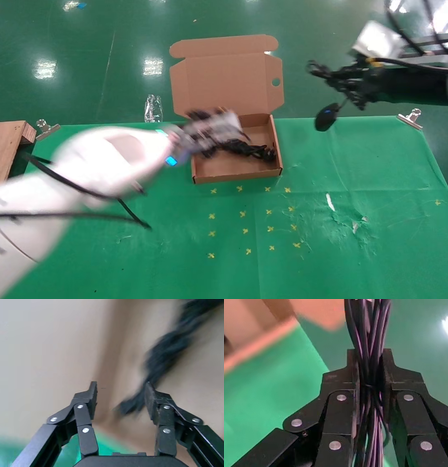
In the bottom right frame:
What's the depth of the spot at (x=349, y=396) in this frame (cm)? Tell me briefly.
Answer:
The camera sees the spot at (x=349, y=396) at a depth of 11.6 centimetres.
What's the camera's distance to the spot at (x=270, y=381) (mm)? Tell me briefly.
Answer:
The estimated depth of the spot at (x=270, y=381) from the camera is 417 millimetres.
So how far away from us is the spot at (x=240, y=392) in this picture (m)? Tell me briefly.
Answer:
Relative to the camera, the spot at (x=240, y=392) sits at a depth of 0.404 metres.
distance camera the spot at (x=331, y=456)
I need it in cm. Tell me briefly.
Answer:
The camera sees the spot at (x=331, y=456) at a depth of 8.6 centimetres.
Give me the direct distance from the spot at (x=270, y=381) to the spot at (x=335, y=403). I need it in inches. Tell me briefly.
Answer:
The 3D distance between the spot at (x=270, y=381) and the spot at (x=335, y=403) comes to 12.5 inches.
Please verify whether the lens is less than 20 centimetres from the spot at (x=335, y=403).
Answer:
Yes.
